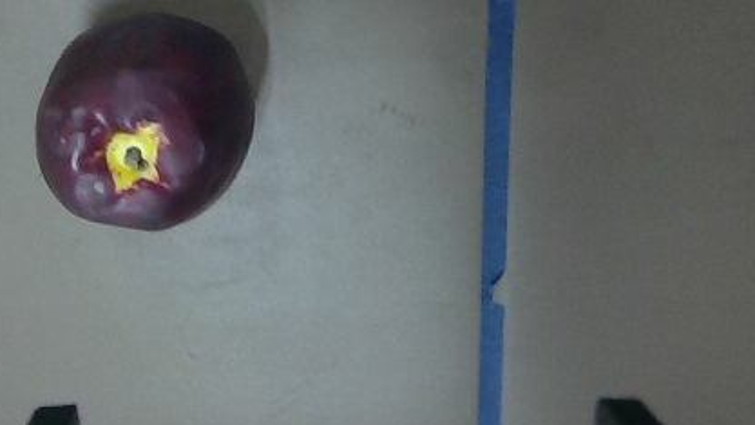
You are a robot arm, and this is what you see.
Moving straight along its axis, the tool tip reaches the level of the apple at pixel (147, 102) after 10.4cm.
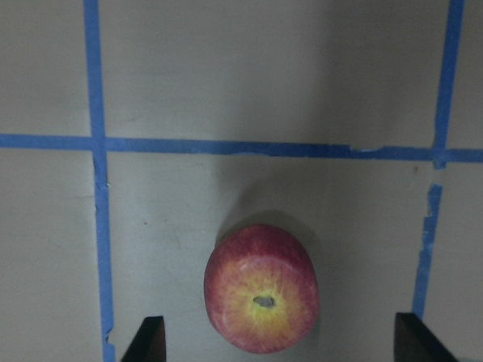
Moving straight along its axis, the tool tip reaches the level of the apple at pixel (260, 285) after 5.9cm.
